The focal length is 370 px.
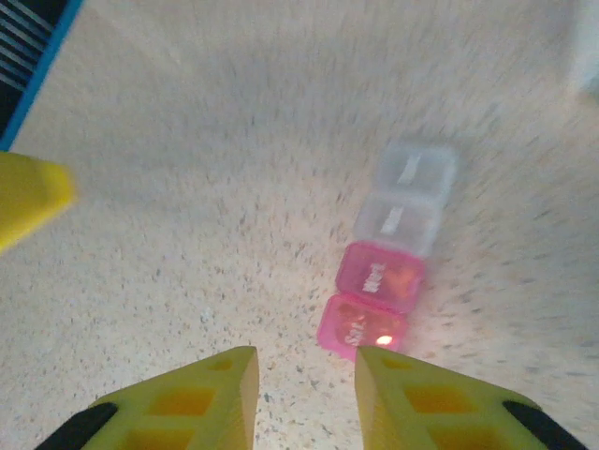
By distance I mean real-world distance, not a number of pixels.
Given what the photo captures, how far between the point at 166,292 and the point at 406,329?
7.15 inches

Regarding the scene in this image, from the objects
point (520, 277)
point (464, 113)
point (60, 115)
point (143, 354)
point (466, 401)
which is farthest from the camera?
point (60, 115)

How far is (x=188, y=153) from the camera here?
317 millimetres

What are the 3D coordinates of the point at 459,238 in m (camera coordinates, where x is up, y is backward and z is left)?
(-0.005, -0.189, -0.082)

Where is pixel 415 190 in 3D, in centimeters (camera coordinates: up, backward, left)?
(1.9, -18.5, -5.8)

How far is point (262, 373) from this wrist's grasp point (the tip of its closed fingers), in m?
0.139

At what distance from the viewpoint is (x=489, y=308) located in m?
0.173

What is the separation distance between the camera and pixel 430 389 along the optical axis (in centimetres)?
7.0

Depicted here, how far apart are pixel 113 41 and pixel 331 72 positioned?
34.7 centimetres

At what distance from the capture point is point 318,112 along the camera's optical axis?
10.27 inches

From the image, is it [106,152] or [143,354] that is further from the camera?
[106,152]

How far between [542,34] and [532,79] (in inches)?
1.13

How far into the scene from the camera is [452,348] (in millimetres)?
175

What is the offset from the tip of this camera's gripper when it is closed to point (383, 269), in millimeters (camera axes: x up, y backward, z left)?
(15, -88, -39)

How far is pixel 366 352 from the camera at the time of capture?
0.085 meters

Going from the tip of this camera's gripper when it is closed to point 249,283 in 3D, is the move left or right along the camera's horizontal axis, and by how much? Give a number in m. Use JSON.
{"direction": "left", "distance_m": 0.036}

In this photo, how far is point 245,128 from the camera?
292 mm

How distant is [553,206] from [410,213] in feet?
0.219

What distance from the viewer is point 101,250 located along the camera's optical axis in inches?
13.17

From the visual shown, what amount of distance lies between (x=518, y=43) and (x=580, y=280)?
0.446 feet

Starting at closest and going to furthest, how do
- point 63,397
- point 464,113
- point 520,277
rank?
point 520,277 < point 464,113 < point 63,397

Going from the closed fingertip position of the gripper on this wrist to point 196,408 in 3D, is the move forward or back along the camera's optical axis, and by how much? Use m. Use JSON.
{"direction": "back", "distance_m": 0.022}

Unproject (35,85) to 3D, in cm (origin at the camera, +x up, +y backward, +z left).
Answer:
(22.5, -57.2, 41.9)

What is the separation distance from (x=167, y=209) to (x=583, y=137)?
0.932 ft

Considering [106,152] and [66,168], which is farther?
[66,168]

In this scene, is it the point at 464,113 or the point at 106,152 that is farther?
the point at 106,152

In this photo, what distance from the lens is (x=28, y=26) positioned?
0.569 meters
